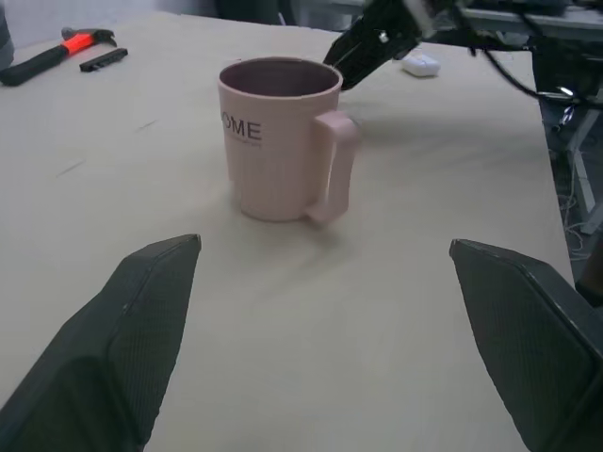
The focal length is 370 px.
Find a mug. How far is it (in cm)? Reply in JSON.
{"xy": [282, 141], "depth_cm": 22.0}
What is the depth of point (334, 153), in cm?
21.5
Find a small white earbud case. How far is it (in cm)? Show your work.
Pixel: (419, 63)
Edges: (415, 75), (425, 55)
Size in pixels = sqrt((425 - 415)**2 + (75 - 55)**2) = 22 px
Actual size ~ 3.1 cm
Depth = focal length * actual size / size in pixels = 370 * 3.1 / 22 = 52.1 cm
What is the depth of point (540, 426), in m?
0.065
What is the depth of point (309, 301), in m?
0.216
